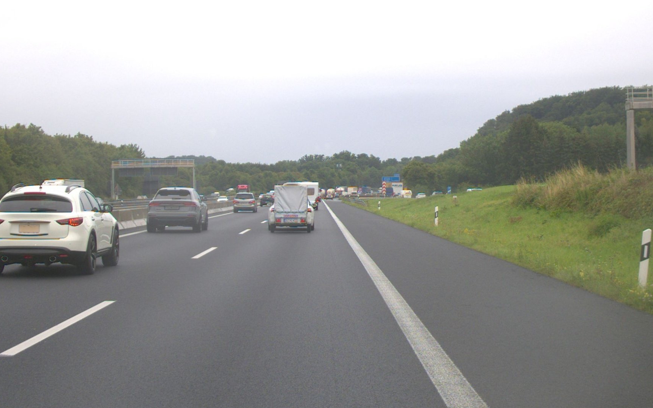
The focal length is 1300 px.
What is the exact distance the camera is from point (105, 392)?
988 centimetres

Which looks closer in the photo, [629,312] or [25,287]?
[629,312]

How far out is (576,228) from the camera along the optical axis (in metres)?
41.5

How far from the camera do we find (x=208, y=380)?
10.6 meters

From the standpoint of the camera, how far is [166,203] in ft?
157

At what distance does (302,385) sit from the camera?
10361 mm

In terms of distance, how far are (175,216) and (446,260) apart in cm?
1985

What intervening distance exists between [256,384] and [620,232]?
90.3 feet

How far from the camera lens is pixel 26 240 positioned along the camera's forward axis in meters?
22.1

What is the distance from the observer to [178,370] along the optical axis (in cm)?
1103

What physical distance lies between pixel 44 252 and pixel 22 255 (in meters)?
0.38

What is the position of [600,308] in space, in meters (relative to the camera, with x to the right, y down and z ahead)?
(3.69, 1.40, 17.54)

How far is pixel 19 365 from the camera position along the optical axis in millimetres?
11421

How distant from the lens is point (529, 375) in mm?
10890

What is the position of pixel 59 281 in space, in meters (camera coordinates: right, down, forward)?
(-4.53, 1.31, 22.06)

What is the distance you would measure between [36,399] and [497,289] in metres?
12.3

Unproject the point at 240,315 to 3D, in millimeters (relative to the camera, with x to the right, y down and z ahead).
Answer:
(-1062, 1375, 16137)

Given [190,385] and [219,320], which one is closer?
[190,385]

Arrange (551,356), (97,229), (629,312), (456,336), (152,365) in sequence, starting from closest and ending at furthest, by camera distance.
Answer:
(152,365), (551,356), (456,336), (629,312), (97,229)

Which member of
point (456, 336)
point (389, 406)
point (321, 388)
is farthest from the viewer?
point (456, 336)

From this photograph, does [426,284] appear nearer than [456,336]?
No

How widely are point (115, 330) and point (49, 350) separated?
7.25 ft

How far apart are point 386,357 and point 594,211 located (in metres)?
33.4
